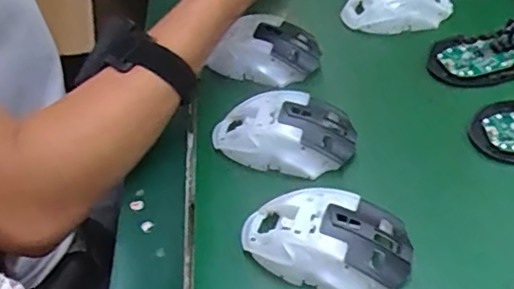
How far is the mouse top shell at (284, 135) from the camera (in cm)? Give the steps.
Edges: (214, 126), (355, 151)
Real span: about 11.5 cm
Span in pixels = sqrt((355 - 214)^2 + (151 - 126)^2) = 143 px
Focal length: about 560 px
Distance from the camera = focal length * real span / span in pixels = 560 * 11.5 / 143 = 45.0 cm
